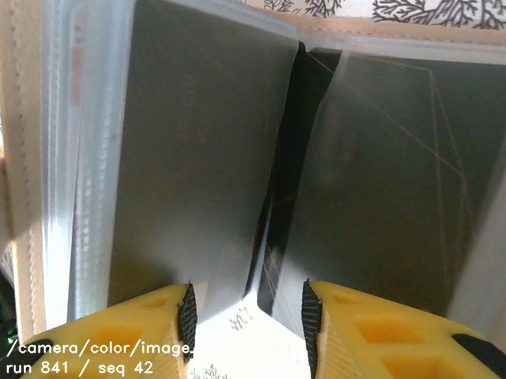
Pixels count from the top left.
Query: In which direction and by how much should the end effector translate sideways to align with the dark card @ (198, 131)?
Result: Roughly 1.2 cm to the left.
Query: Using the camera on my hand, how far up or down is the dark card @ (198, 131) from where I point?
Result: Shift 4.5 cm up to line up.
